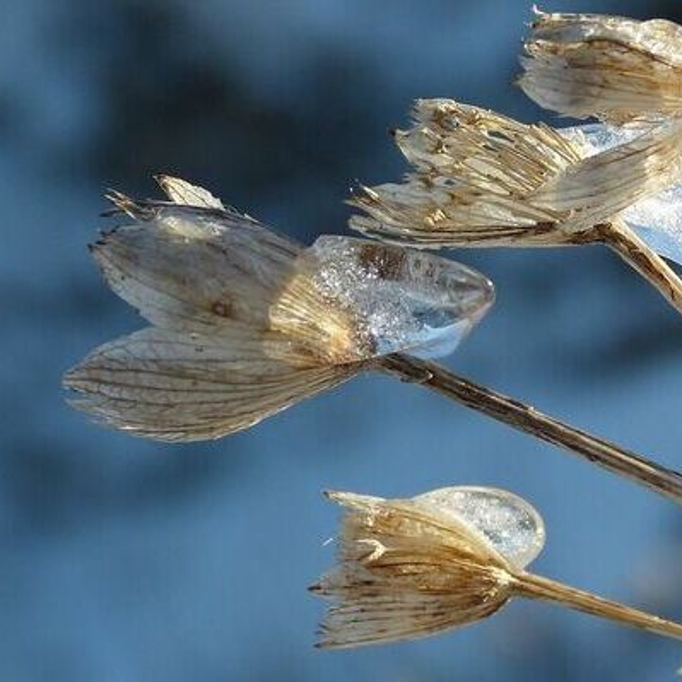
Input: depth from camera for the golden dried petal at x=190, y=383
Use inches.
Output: 4.5
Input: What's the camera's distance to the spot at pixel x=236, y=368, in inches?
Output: 4.5
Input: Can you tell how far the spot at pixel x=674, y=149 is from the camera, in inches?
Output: 4.4
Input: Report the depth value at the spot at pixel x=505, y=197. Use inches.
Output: 4.4
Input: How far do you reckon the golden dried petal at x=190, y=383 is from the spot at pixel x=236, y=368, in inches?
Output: 0.1
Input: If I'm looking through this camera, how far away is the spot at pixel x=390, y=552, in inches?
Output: 4.7
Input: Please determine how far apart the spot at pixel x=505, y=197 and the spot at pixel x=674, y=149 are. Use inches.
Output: 0.3
